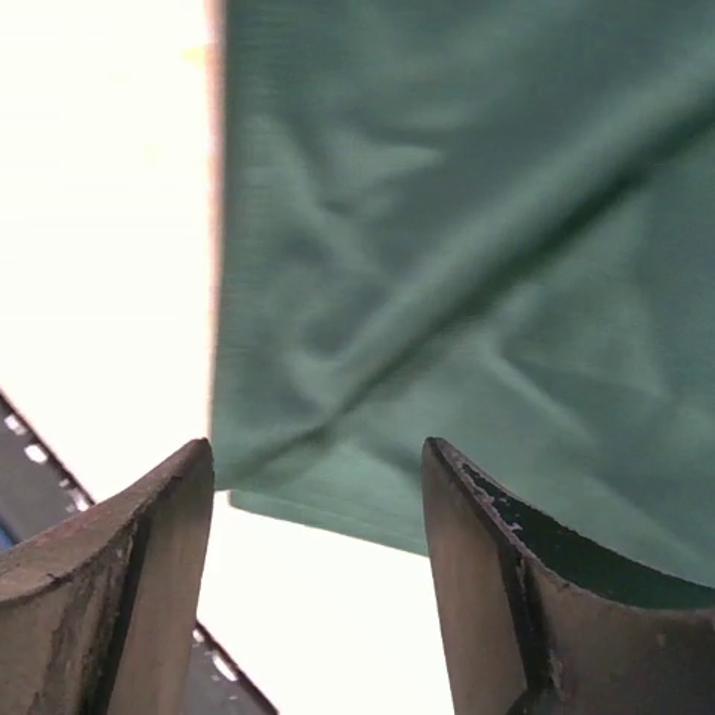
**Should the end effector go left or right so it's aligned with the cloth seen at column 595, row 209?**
right

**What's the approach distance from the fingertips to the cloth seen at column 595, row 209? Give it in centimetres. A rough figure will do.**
5

